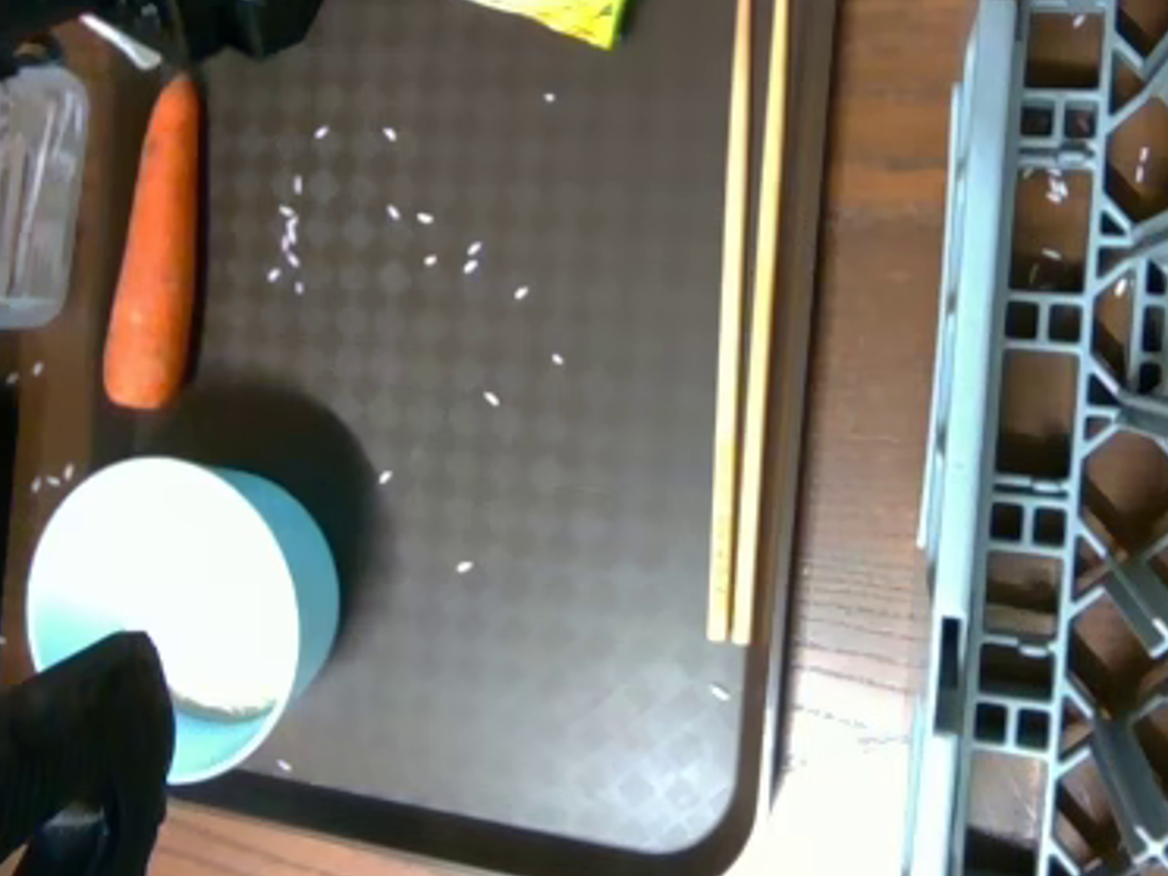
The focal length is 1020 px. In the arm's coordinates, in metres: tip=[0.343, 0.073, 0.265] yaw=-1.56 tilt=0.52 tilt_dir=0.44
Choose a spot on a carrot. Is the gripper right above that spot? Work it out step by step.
Carrot: pixel (158, 271)
Where the gripper would land: (886, 469)
Gap right in the picture ≈ -0.285 m
Gap up in the picture ≈ 0.074 m
Picture right, in the arm's axes = (cos(yaw), sin(yaw)) = (cos(-1.56), sin(-1.56)) = (0.011, -1.000)
Picture up, in the arm's axes = (-sin(yaw), cos(yaw)) = (1.000, 0.011)
Move = gap right × picture right + gap up × picture up = -0.285 × (0.011, -1.000) + 0.074 × (1.000, 0.011) = (0.071, 0.286) m
New position = tip + move = (0.343, 0.073) + (0.071, 0.286) = (0.414, 0.359) m
Distance to move = √(0.071² + 0.286²) = 0.295 m
Lined up (within 0.02 m)? 0.295 ≥ 0.02, so no
